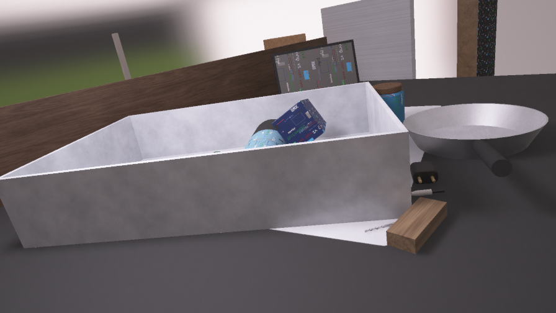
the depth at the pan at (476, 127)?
0.738 metres.
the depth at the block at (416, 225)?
0.416 metres.
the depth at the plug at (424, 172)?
0.543 metres.
